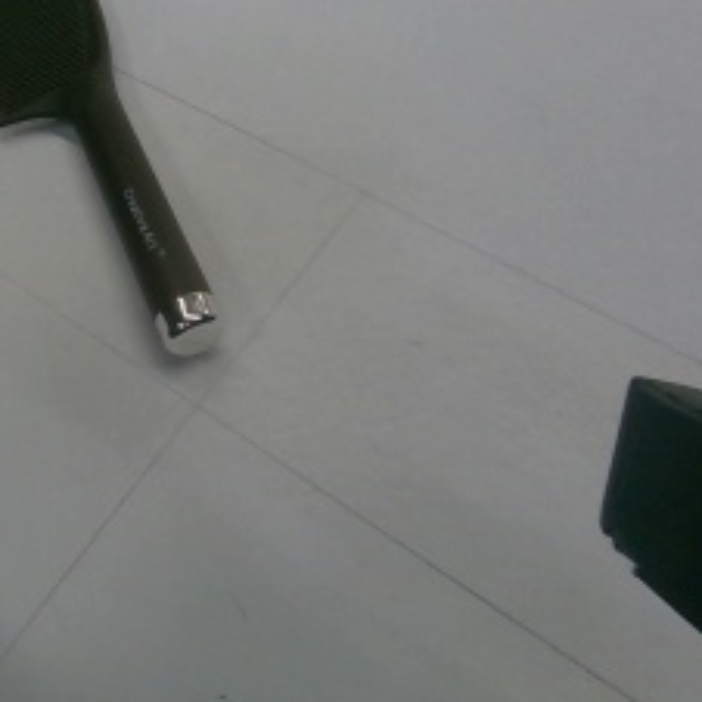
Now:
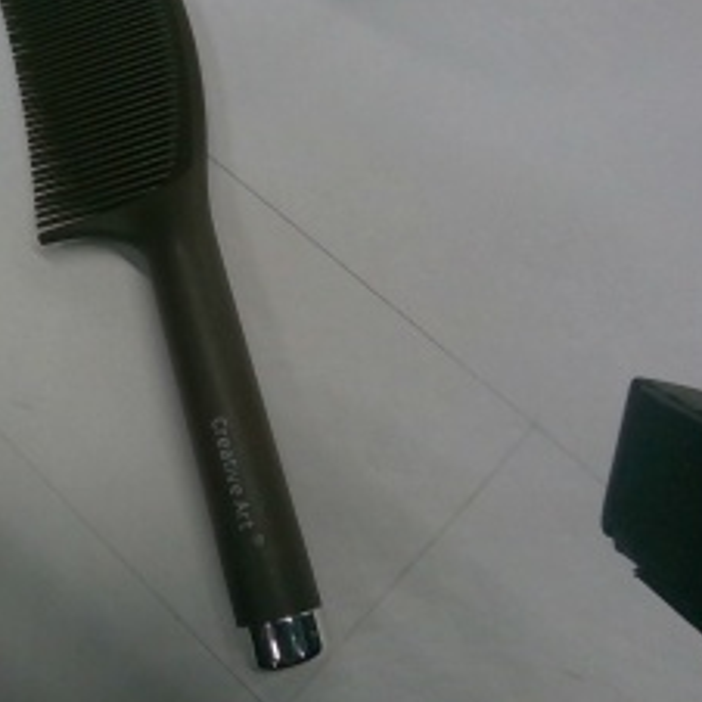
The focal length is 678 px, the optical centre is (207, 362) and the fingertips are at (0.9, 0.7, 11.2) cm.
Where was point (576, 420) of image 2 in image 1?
[394, 186]
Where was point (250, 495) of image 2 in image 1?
[153, 229]
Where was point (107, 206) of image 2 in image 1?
[42, 98]
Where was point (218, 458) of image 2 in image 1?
[130, 212]
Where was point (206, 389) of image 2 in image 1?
[118, 178]
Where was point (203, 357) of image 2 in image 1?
[115, 162]
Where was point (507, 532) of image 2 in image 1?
[355, 260]
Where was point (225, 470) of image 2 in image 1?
[135, 218]
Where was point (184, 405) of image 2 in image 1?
[106, 201]
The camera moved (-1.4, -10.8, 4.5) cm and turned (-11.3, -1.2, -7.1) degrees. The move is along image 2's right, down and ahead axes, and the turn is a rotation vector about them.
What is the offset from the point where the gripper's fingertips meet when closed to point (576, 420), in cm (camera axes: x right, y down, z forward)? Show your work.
Match in image 1: (394, 186)
Lens distortion: small
Without the rotation = (394, 186) rotated by (11.3, 1.2, 7.1) degrees = (454, 60)
Shift in y = 60 - 420 = -360 px
Pixels from centre = 60 - 362 = -302 px
Depth = (focal length · move down - pixels from centre · move ahead) / shift = (678 · (-10.8) - (-302) · 4.5) / (-360) = (-7322.4 - (-1359)) / (-360) = -5963.4 / (-360) = 16.6 cm
Right of the camera = (x - centre x) · depth / focal length = (576 - 207) · 16.6 / 678 = 9.0 cm
Down from the camera = (y - centre y) · depth / focal length = (420 - 362) · 16.6 / 678 = 1.4 cm
From the fingertips = (right, down, depth) - fingertips = (9.0, 1.4, 16.6) - (0.9, 0.7, 11.2) = (8.1, 0.7, 5.4) cm
If I closed now, would that point be between the fingertips? no
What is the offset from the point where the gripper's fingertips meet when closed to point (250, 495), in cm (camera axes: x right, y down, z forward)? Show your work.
Match in image 1: (153, 229)
Lens distortion: small
Without the rotation = (153, 229) rotated by (11.3, 1.2, 7.1) degrees = (191, 78)
Shift in y = 78 - 495 = -417 px
Pixels from centre = 78 - 362 = -284 px
Depth = (focal length · move down - pixels from centre · move ahead) / shift = (678 · (-10.8) - (-284) · 4.5) / (-417) = (-7322.4 - (-1278)) / (-417) = -6044.4 / (-417) = 14.5 cm
Right of the camera = (x - centre x) · depth / focal length = (250 - 207) · 14.5 / 678 = 0.9 cm
Down from the camera = (y - centre y) · depth / focal length = (495 - 362) · 14.5 / 678 = 2.8 cm
From the fingertips = (right, down, depth) - fingertips = (0.9, 2.8, 14.5) - (0.9, 0.7, 11.2) = (0.0, 2.1, 3.3) cm
If I closed now, would that point be between the fingertips? no
